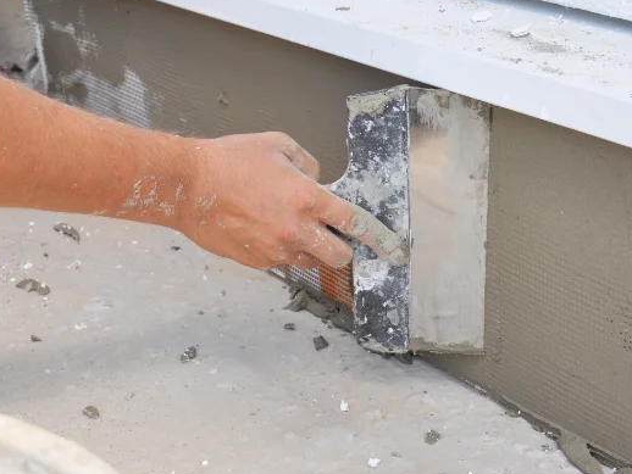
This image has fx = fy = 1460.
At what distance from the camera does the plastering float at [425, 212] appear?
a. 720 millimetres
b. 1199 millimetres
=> b
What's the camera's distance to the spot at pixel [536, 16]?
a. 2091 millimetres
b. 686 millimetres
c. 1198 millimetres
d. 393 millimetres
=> c
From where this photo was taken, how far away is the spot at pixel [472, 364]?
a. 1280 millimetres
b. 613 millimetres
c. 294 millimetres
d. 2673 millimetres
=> a
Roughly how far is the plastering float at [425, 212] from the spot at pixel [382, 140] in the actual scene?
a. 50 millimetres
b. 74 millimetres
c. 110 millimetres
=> b
